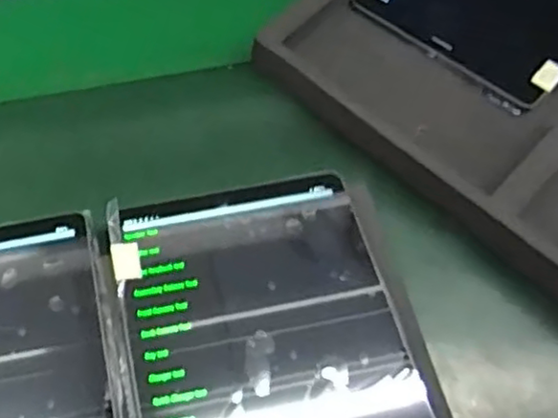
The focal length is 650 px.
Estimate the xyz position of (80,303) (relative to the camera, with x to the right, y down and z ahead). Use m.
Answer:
(-0.127, 0.061, 0.410)

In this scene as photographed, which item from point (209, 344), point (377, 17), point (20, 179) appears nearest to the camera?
point (209, 344)

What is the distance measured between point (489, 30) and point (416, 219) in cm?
17.7

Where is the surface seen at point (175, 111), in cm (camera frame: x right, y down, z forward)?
(-8.6, -8.1, 53.2)

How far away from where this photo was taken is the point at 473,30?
562mm

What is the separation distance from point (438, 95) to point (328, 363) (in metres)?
0.240

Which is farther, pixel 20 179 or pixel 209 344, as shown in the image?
pixel 20 179

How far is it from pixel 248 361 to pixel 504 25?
1.141 ft

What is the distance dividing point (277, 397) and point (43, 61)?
1.095 feet

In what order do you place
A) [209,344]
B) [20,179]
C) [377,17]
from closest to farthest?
1. [209,344]
2. [20,179]
3. [377,17]

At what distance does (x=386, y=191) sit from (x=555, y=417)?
0.172 meters

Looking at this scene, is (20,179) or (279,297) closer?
(279,297)

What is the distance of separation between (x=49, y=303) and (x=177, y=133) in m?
0.184

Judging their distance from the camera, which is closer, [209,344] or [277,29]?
[209,344]

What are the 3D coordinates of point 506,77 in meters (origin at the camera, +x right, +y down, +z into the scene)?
(0.170, -0.104, 0.545)

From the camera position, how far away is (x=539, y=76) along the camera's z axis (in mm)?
545

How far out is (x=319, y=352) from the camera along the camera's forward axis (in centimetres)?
42.1

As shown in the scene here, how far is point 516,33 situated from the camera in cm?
56.1

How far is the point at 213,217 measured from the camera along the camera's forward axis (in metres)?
0.453

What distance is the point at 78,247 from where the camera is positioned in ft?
1.394

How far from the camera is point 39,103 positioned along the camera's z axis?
1.689 ft

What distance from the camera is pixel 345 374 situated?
41.6 cm

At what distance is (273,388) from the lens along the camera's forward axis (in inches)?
16.06
